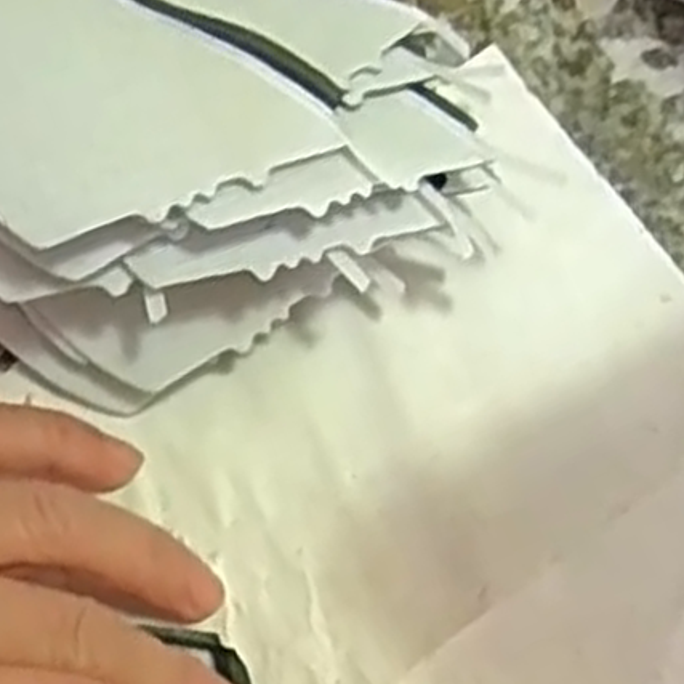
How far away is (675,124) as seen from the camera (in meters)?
0.315

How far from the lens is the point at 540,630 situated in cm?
28.0

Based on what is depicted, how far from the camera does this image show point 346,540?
0.285 metres

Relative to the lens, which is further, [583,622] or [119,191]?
[583,622]

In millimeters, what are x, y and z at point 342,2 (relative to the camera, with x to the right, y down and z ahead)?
(0, -76, 279)

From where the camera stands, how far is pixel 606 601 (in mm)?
283

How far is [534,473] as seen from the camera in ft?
0.953

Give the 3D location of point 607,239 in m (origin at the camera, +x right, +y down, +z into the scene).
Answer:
(0.065, -0.025, 0.308)

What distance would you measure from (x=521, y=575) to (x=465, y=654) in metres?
0.022

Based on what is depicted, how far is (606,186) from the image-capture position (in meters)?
0.311

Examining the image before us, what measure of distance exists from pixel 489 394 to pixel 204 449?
0.069 meters

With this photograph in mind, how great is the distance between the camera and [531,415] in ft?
0.966

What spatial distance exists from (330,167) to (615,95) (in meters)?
0.097

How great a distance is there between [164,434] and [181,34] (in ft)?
0.305

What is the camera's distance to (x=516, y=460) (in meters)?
0.291

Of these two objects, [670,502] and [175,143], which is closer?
[175,143]

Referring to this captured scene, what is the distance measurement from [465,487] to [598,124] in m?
0.098

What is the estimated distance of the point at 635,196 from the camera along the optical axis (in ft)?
1.018

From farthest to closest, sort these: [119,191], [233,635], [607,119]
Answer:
[607,119]
[233,635]
[119,191]

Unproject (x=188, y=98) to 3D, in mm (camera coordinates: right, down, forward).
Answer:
(-31, -49, 249)

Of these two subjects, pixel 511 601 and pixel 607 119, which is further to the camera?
pixel 607 119

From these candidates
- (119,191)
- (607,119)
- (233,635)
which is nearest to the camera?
(119,191)

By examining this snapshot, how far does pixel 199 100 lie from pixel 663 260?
124mm
